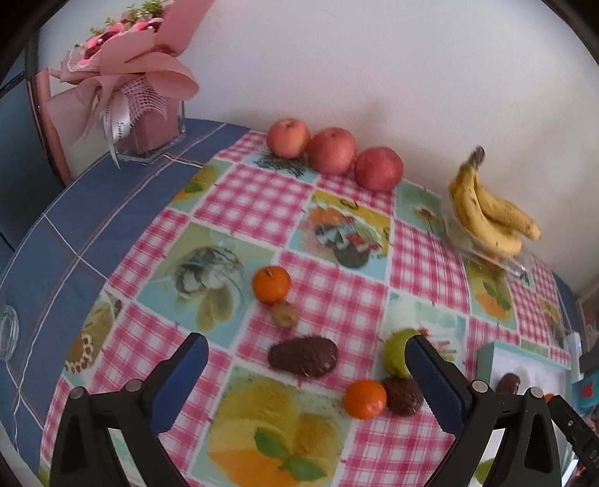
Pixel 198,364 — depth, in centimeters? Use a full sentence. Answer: The depth of pixel 198,364 is 8.9 cm.
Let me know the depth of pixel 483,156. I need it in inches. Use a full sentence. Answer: The distance from the camera to pixel 483,156 is 9.5 in.
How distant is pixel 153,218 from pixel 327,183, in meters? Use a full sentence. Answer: From pixel 327,183 to pixel 153,218 it is 0.253 m.
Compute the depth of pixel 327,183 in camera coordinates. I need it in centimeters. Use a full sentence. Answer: Looking through the camera, pixel 327,183 is about 35.3 cm away.
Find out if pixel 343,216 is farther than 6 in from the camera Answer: Yes
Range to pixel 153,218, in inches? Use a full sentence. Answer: From where the picture was taken, pixel 153,218 is about 10.4 in away.
